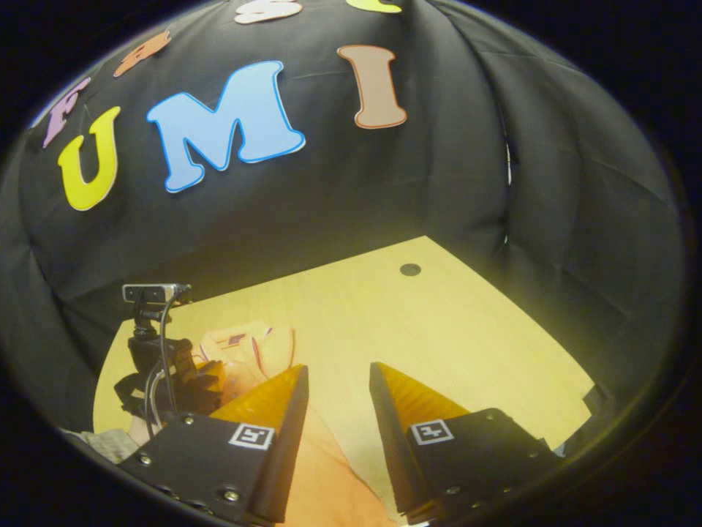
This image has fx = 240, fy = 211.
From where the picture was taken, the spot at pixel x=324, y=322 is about 0.49 m away.
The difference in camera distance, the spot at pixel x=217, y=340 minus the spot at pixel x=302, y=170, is -0.07 m.
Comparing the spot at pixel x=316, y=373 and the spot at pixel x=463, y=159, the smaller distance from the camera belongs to the spot at pixel x=316, y=373.
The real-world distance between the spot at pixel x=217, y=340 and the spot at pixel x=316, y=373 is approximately 0.27 m.
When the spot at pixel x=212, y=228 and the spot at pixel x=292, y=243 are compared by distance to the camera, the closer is the spot at pixel x=212, y=228.
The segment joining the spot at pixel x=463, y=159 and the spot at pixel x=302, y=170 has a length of 0.45 m.
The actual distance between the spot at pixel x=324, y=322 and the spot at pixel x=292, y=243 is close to 0.27 m.
